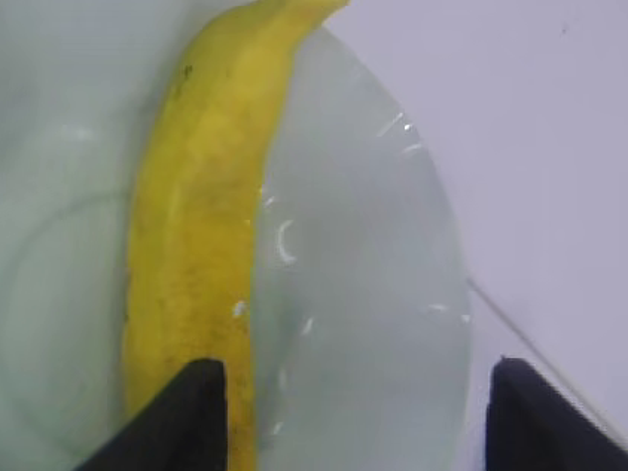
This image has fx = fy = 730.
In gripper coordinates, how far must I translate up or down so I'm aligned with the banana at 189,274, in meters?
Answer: 0.024 m down.
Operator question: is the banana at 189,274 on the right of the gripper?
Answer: No.
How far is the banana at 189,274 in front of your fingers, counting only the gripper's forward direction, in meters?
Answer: Approximately 0.104 m.
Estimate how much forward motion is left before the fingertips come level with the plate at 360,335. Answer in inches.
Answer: Approximately 5.5 in.
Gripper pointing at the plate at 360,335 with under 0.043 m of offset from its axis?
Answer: No.
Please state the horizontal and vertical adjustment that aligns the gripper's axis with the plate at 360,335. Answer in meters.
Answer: 0.002 m right, 0.066 m down.
